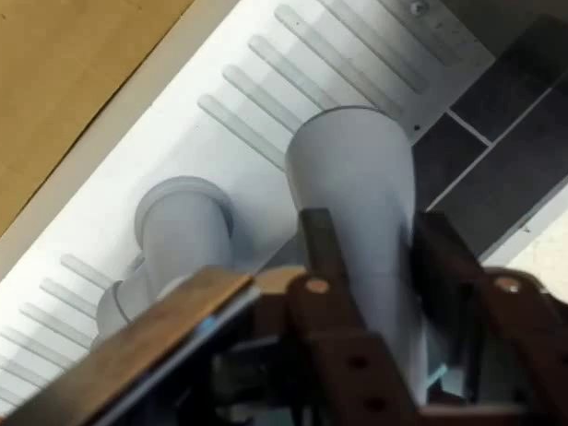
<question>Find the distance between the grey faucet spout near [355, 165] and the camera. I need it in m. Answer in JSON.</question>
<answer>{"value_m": 0.178}</answer>
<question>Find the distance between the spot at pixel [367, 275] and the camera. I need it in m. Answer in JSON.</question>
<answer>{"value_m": 0.157}</answer>
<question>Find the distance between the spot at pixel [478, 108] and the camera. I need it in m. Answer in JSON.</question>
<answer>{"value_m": 0.320}</answer>
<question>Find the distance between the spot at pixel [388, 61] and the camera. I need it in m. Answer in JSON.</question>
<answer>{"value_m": 0.325}</answer>
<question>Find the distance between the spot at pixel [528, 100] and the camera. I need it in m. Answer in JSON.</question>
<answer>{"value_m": 0.294}</answer>
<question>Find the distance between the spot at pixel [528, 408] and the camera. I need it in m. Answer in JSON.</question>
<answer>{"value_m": 0.097}</answer>
